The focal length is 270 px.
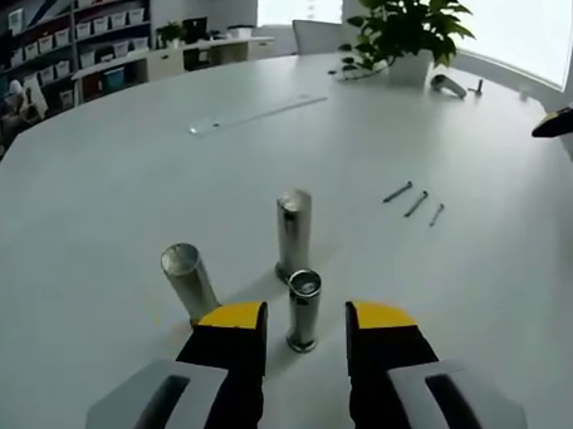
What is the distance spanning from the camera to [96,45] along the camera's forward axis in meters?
3.02

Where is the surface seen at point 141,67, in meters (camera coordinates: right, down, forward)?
(-1.671, -1.595, 2.325)

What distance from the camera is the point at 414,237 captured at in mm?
211

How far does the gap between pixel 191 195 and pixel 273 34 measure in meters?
4.02

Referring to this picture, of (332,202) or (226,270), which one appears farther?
(332,202)

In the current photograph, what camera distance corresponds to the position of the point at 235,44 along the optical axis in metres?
2.74

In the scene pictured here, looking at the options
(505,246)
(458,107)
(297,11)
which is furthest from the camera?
(297,11)

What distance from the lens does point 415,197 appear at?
25.4 cm

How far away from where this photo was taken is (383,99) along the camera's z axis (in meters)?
0.54

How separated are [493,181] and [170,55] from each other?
279.8cm

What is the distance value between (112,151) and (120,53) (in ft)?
15.72

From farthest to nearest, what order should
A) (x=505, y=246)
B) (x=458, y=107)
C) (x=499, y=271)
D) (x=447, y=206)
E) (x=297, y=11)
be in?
(x=297, y=11), (x=458, y=107), (x=447, y=206), (x=505, y=246), (x=499, y=271)

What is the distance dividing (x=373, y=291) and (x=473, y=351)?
8.6 cm

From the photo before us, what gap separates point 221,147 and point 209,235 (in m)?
0.16

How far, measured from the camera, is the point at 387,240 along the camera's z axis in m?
0.21

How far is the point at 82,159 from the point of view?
1.054ft

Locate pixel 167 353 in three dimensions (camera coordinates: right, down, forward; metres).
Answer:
(-0.073, 0.086, 0.136)

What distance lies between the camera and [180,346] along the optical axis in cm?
14.1

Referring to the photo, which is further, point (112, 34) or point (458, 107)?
point (112, 34)

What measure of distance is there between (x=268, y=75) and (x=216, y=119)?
14.93 inches

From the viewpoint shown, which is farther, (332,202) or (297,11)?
(297,11)

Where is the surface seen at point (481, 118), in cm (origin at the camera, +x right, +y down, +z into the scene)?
(48.8, -22.9, 50.1)

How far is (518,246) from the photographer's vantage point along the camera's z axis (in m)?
0.19
